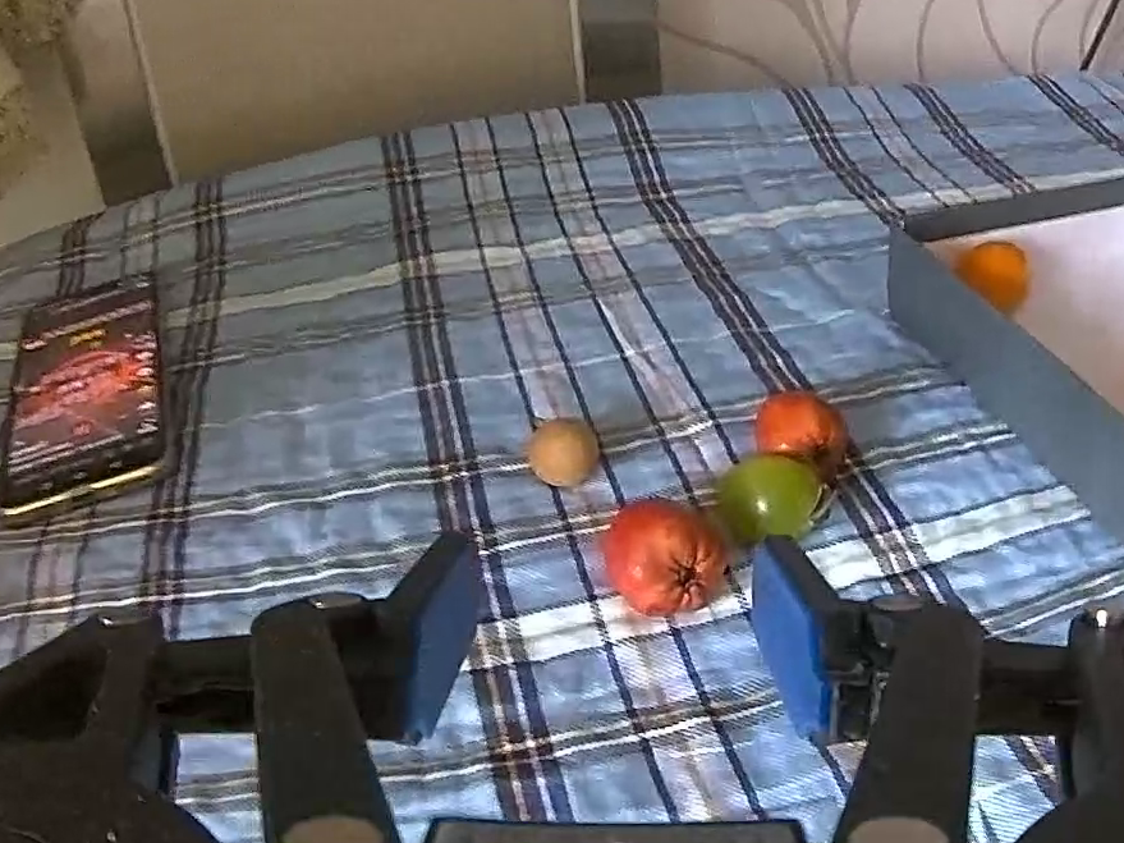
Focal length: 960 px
1. In the picture, is the small tan fruit at <559, 452> further left or further right than the green fruit at <765, 493>?
Left.
2. Compared with the small tan fruit at <559, 452>, is the blue checked cloth at <375, 314> on the right or the left in the picture?
Left.
3. Is the red fruit at <666, 557> wider than a width of 7 cm?
No.
4. Taking the red fruit at <666, 557> as the fixed target, in which direction, right or left, must the blue checked cloth at <375, 314> travel within the frame?
Right.
5. Is the green fruit at <765, 493> supposed to come closer to the camera or go farther from the camera to get to the blue checked cloth at <375, 314>?
Farther.
